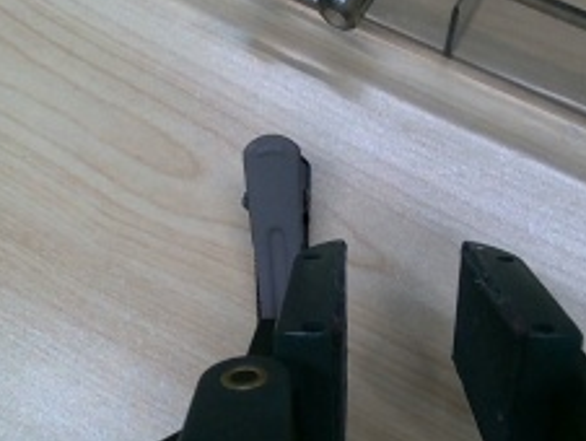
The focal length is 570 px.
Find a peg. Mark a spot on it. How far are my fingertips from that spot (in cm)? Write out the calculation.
Where the fingertips would meet: at (401, 302), depth ≈ 11.2 cm
Peg: at (276, 208), depth ≈ 11.7 cm
Ahead = object depth - fingertip depth = 11.7 - 11.2 = 0.5 cm
Right of the fingertips ≈ -2.6 cm
Down from the fingertips ≈ -1.9 cm
Distance = √(ahead² + right² + down²) = √(0.5² + (-2.6)² + (-1.9)²) = 3.3 cm
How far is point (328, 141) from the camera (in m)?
0.131
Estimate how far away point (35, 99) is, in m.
0.137
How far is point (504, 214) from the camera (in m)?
0.126
